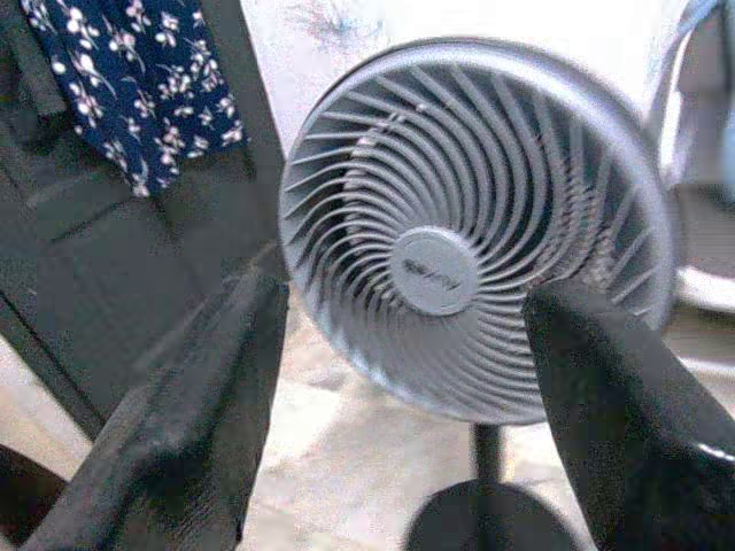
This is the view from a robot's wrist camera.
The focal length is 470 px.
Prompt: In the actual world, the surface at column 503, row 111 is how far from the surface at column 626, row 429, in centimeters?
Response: 21.1 cm

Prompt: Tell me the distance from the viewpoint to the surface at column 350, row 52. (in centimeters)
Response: 108.3 cm

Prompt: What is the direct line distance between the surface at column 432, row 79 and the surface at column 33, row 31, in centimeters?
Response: 77.8 cm

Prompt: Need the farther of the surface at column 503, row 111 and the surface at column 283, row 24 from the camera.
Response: the surface at column 283, row 24

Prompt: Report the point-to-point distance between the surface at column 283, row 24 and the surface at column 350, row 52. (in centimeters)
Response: 18.9 cm

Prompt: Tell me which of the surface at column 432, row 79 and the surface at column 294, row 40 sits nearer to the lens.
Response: the surface at column 432, row 79

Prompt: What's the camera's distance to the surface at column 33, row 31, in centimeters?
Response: 72.5 cm

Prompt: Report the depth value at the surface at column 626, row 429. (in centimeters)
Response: 6.4 cm

